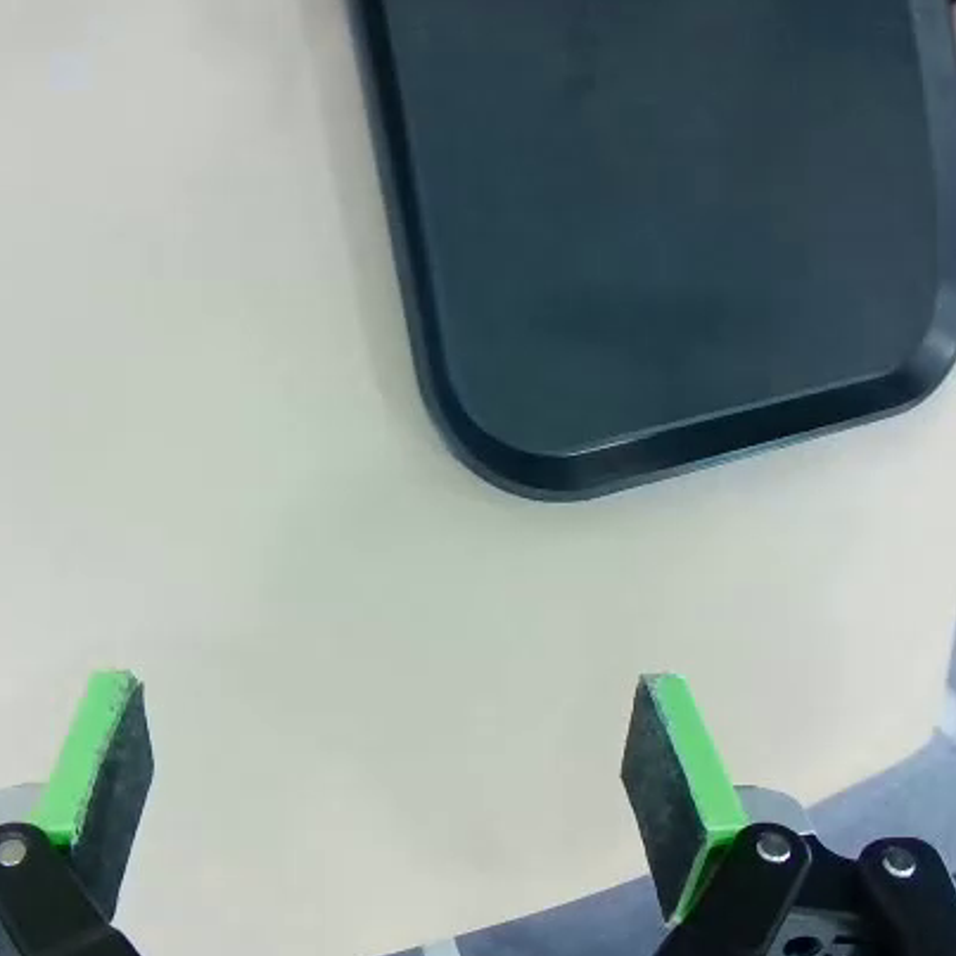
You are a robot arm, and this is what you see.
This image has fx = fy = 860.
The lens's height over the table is 29.0 cm.
